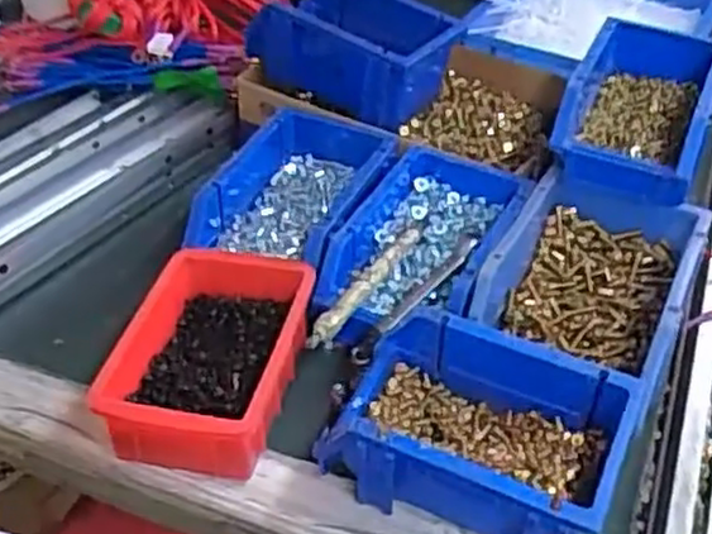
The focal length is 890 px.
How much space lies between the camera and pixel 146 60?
2.726 feet

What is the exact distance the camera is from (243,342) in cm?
59.0

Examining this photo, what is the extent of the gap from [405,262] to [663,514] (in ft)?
0.768

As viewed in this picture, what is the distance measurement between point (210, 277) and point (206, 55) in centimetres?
31.5

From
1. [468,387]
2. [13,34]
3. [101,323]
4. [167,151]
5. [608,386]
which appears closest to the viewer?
[608,386]

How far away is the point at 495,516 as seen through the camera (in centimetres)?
49.0

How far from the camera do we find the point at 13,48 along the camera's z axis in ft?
2.789

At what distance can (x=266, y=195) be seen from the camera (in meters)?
0.682

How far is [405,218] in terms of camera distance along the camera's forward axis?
2.135 ft

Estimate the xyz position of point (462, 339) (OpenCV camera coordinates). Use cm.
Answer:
(6.3, 4.3, 52.4)

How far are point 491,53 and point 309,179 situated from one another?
216 millimetres

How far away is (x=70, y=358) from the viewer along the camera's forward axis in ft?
1.943

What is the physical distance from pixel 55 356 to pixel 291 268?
0.166m

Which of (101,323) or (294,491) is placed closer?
(294,491)

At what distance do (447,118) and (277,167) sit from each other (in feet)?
0.520

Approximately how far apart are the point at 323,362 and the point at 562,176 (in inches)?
8.60

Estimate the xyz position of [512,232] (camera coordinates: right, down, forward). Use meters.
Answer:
(0.106, -0.024, 0.599)

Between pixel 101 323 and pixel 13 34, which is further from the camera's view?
pixel 13 34

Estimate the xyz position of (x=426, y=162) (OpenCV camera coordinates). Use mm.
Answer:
(54, -79, 670)

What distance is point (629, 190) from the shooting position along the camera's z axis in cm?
62.0

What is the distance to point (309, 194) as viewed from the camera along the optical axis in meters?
0.693

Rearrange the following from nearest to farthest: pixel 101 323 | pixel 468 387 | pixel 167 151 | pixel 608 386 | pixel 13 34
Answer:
1. pixel 608 386
2. pixel 468 387
3. pixel 101 323
4. pixel 167 151
5. pixel 13 34

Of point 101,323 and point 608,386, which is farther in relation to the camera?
point 101,323
